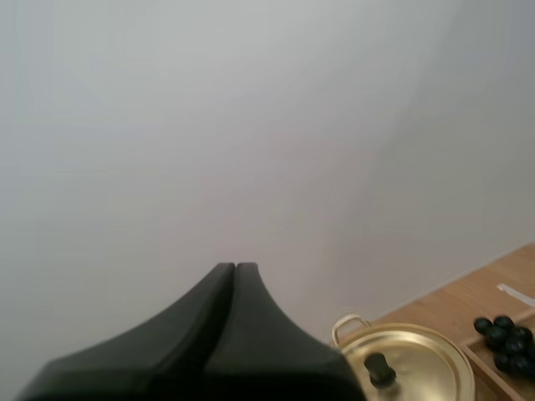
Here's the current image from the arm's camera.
| width of the black knob seen at <381, 373> in scene | 21 millimetres |
| viewer distance to the black knob seen at <381, 373> | 334 millimetres |
